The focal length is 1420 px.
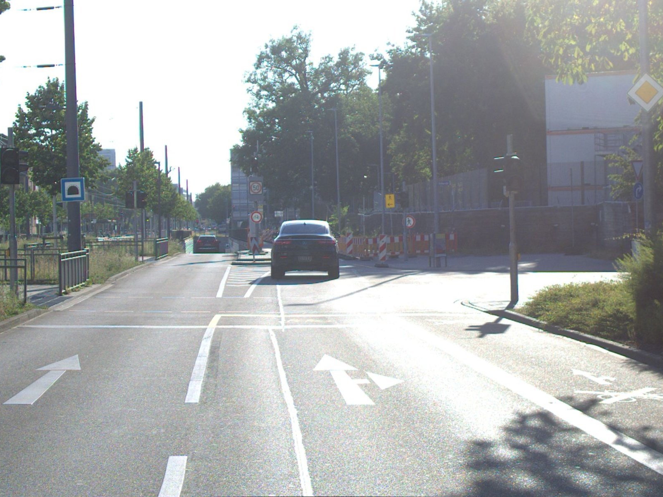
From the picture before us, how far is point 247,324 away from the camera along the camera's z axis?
75.6 ft

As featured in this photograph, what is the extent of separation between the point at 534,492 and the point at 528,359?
28.2 feet

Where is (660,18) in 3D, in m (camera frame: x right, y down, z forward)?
(5.83, -4.06, 25.22)

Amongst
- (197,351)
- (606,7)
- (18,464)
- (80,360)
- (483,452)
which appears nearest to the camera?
(18,464)

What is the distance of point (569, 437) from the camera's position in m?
10.6

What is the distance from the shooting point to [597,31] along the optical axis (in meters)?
23.0

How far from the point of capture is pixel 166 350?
17830mm

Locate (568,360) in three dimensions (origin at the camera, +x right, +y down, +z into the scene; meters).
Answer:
(2.77, 1.30, 16.67)

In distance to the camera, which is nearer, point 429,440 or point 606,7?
point 429,440

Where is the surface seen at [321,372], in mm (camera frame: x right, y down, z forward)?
(-106, 1332, 15333)

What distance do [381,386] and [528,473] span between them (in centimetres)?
485

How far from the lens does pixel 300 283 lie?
37491mm

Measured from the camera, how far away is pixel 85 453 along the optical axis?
979 cm

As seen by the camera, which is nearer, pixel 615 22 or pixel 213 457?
pixel 213 457

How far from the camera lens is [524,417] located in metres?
11.8

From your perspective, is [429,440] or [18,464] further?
[429,440]

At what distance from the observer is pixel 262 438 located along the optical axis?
409 inches

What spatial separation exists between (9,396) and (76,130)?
113ft

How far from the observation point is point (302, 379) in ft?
47.8

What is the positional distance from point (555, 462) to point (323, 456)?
1.57 m

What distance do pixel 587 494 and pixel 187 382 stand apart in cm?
656

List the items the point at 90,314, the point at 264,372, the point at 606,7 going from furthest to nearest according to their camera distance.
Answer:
the point at 90,314
the point at 606,7
the point at 264,372

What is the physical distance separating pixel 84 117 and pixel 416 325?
2638cm
